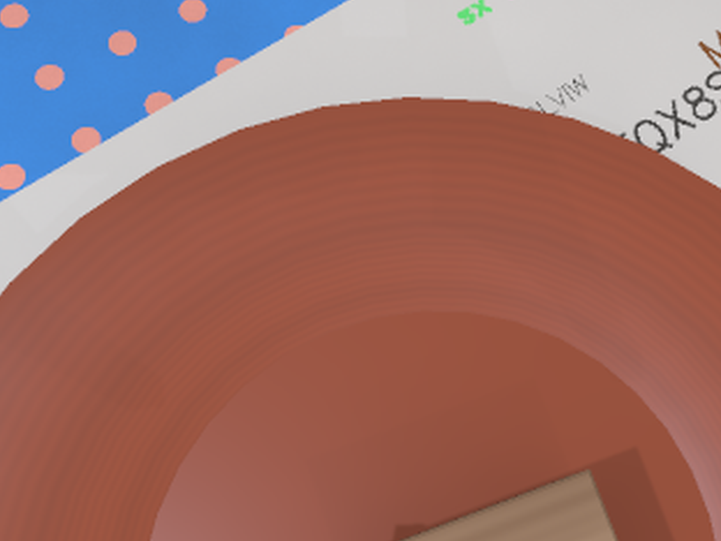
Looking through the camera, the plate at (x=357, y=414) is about 16.0 cm away.
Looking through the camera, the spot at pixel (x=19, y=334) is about 16.2 cm away.
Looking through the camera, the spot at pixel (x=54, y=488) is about 15.6 cm away.
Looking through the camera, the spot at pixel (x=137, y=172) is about 18.7 cm away.
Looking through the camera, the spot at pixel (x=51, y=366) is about 16.1 cm away.
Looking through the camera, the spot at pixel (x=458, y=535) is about 12.4 cm away.
